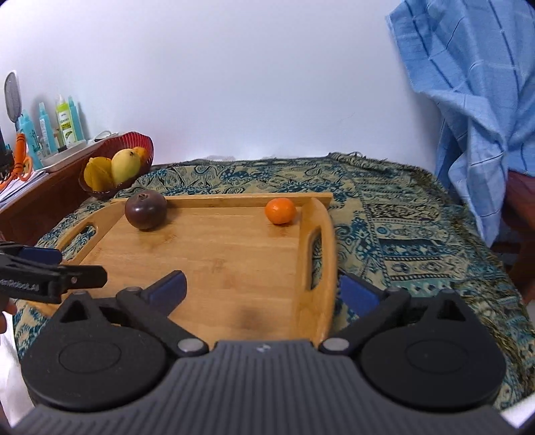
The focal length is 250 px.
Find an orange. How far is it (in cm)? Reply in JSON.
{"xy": [281, 210], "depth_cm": 29.9}
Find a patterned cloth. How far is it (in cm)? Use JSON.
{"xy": [402, 233], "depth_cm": 29.1}
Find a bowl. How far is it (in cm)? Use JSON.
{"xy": [132, 139], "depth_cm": 60.1}
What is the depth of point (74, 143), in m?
0.59
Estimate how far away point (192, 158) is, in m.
0.73
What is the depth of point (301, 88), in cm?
57.8
